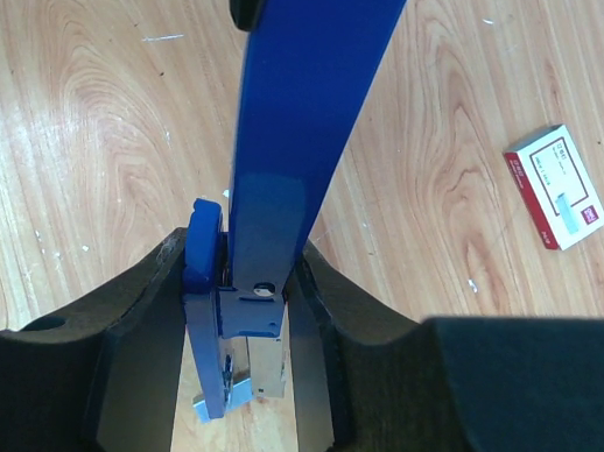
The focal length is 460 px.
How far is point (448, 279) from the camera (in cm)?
27.7
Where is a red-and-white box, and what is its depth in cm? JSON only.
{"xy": [545, 162], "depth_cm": 27.5}
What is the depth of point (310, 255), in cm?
11.7
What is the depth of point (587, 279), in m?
0.292
